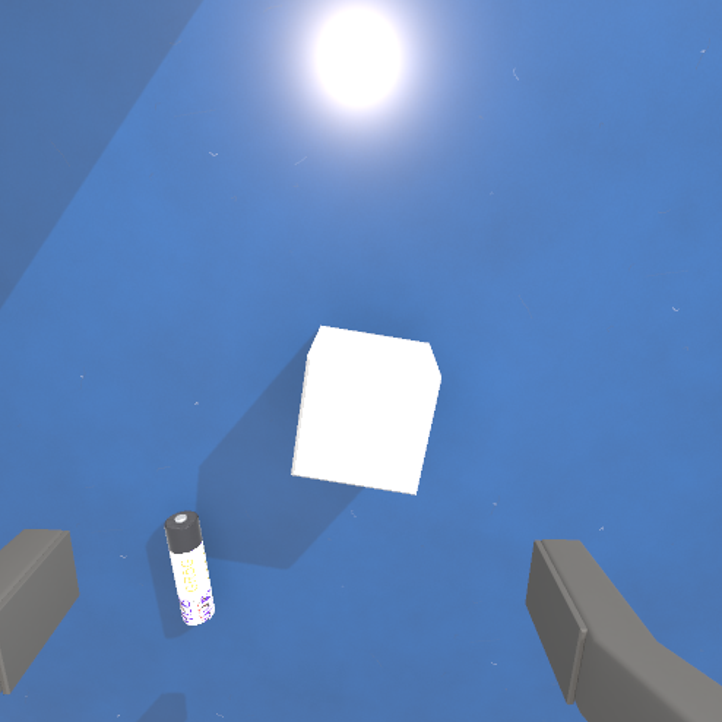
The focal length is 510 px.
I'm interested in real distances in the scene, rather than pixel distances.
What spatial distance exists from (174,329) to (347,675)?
18.8 cm

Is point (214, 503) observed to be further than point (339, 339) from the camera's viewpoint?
Yes

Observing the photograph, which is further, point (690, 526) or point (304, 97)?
point (690, 526)

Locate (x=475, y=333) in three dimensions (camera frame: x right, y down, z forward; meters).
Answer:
(0.045, -0.011, 0.202)

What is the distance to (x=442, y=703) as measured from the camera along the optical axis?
0.259 meters

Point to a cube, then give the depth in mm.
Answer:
[366,409], 166 mm

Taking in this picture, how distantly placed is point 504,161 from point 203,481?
0.586 feet

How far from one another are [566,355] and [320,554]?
0.453 ft

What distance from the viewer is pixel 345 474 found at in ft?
0.569

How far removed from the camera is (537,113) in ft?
0.583

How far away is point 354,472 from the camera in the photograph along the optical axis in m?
0.173

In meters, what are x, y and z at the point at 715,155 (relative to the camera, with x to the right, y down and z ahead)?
(0.125, -0.073, 0.180)

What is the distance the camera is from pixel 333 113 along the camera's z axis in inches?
7.07

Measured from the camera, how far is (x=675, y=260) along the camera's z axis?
0.191 meters

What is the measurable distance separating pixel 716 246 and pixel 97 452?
262mm

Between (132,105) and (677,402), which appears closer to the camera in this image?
(132,105)

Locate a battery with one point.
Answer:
[189,567]

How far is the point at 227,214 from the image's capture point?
191 millimetres

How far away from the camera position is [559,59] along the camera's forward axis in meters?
0.172
